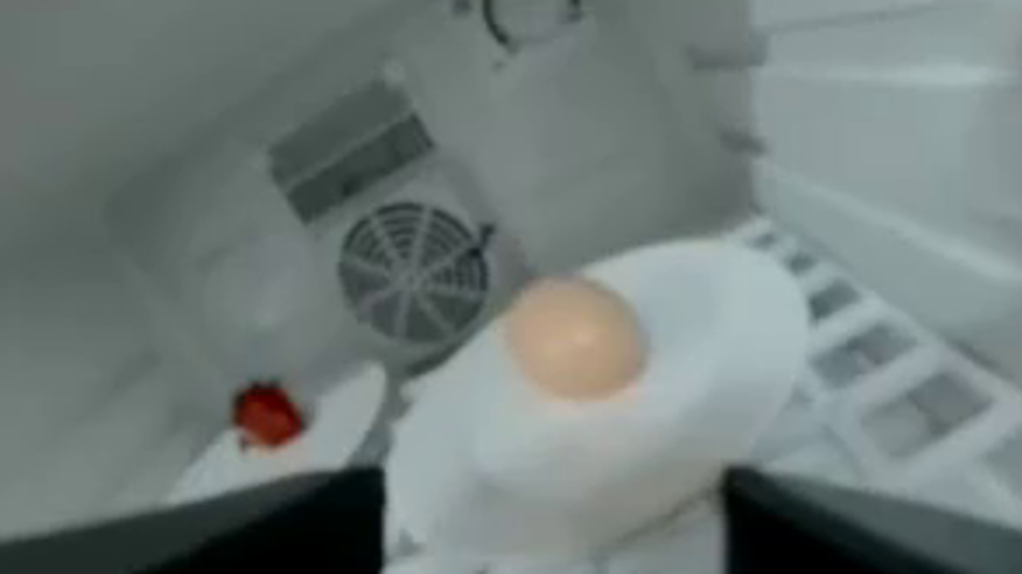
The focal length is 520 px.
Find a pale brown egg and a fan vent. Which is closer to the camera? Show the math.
Pale brown egg: at (575, 337), depth ~ 15.8 cm
Fan vent: at (411, 278), depth ~ 27.8 cm
Comparison: 15.8 < 27.8
Closer to the camera: pale brown egg
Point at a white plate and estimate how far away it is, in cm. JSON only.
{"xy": [642, 386], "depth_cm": 17.1}
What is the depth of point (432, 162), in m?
0.26
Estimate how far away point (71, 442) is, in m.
0.20
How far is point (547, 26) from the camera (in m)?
0.24
